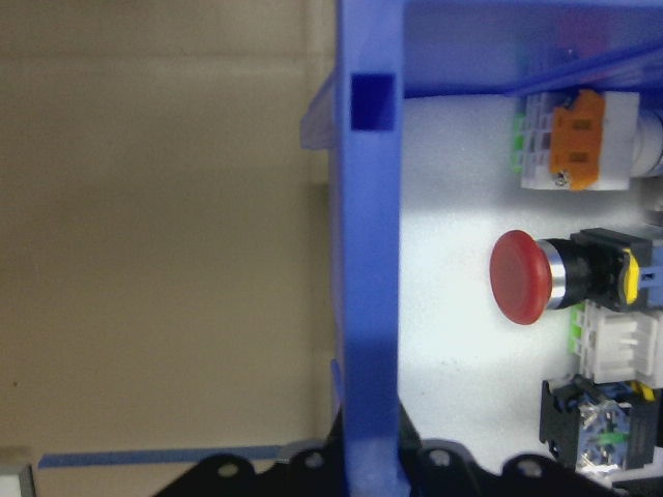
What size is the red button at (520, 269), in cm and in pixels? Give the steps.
Physical size ≈ 4.8 cm
Opposite edges: (520, 230), (520, 324)
Size in pixels = 324 − 230 = 94 px
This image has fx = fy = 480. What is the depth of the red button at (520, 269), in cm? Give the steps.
Distance = focal length × physical size / size in pixels = 480 × 4.8 / 94 = 24.5 cm
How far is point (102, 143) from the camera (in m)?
0.275
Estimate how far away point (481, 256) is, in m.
0.265
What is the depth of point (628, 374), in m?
0.253
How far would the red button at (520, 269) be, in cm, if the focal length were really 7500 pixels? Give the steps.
Distance = focal length × physical size / size in pixels = 7500 × 4.8 / 94 = 383.0 cm
